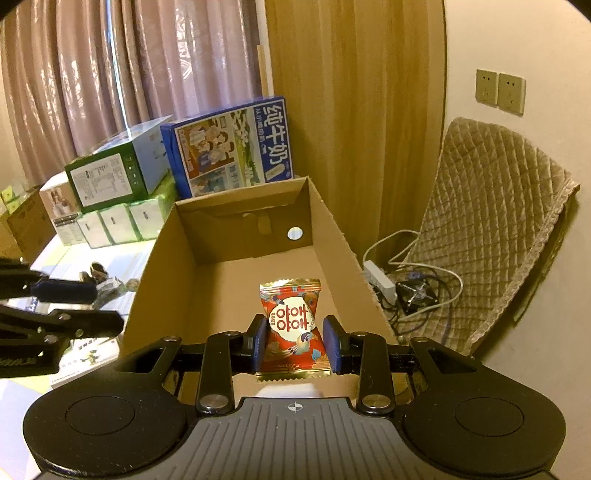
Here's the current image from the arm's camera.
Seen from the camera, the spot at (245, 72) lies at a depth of 119.5cm.
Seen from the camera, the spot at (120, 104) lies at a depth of 114.6cm.
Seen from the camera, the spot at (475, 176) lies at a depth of 54.2cm.
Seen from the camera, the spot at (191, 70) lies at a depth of 112.3cm.
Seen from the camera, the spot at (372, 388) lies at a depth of 6.3cm.
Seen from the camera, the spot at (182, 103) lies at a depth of 124.1cm.
